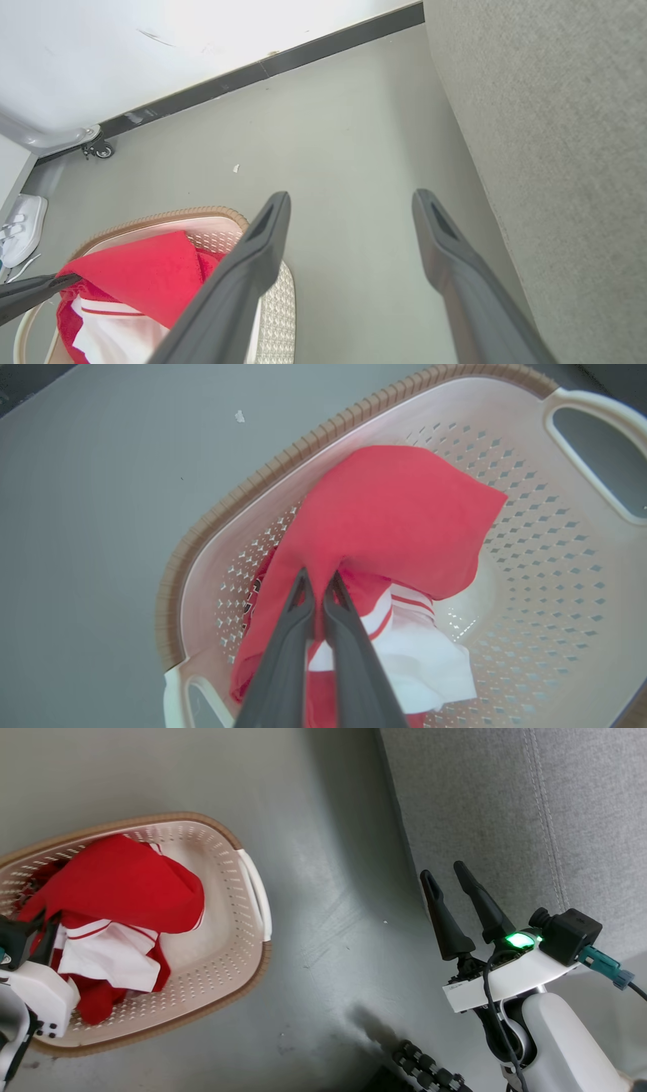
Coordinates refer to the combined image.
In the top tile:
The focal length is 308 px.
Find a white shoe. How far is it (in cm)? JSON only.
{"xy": [19, 228], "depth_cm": 64.3}
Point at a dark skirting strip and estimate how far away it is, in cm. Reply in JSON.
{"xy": [284, 63], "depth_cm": 65.3}
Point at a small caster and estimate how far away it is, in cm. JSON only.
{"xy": [100, 152], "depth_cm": 71.0}
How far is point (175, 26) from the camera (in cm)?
55.7
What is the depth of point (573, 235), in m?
0.14
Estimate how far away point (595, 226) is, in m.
0.13
